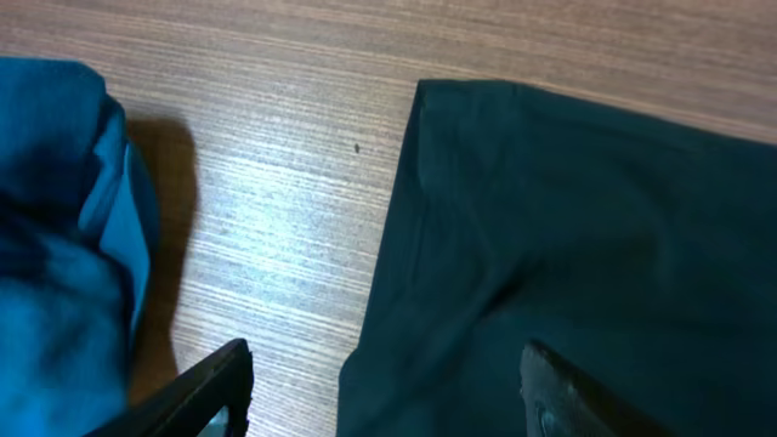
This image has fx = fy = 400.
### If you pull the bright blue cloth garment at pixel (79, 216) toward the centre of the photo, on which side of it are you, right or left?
right

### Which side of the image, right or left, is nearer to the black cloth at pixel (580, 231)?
right

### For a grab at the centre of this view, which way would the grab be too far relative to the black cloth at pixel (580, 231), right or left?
left

